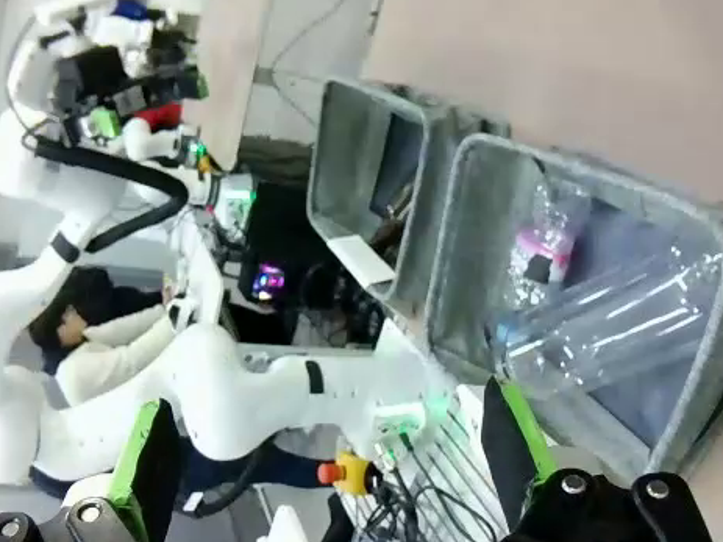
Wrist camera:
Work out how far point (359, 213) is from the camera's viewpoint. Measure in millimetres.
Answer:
842 millimetres
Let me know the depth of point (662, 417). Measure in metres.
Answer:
0.399 metres
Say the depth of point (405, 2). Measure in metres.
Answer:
0.820 metres
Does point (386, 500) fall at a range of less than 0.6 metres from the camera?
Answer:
no
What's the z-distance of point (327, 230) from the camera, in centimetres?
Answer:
80.7 centimetres
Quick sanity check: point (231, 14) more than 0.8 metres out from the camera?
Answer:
yes
